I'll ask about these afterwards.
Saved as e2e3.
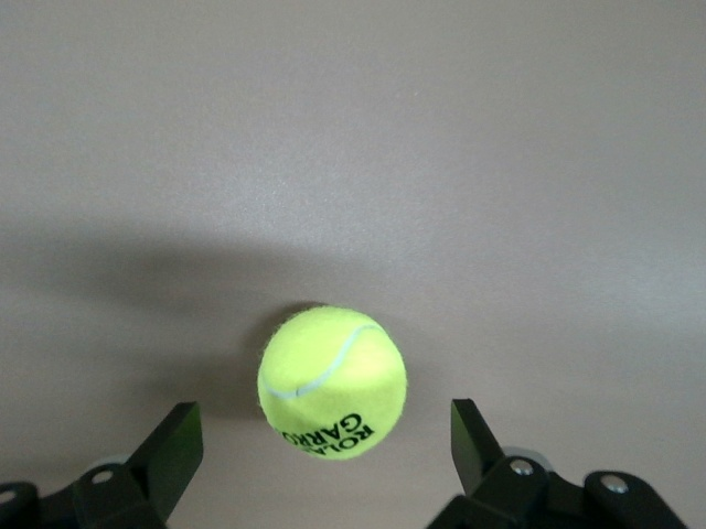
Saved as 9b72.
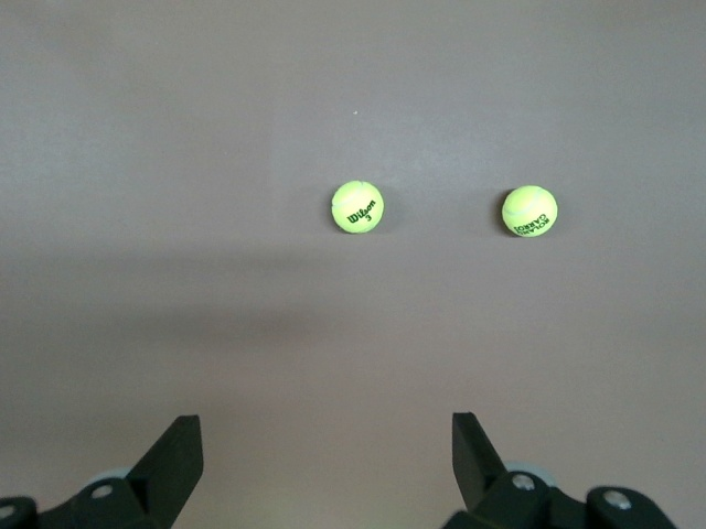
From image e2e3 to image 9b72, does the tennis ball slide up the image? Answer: yes
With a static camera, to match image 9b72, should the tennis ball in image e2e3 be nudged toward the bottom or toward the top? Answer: toward the top
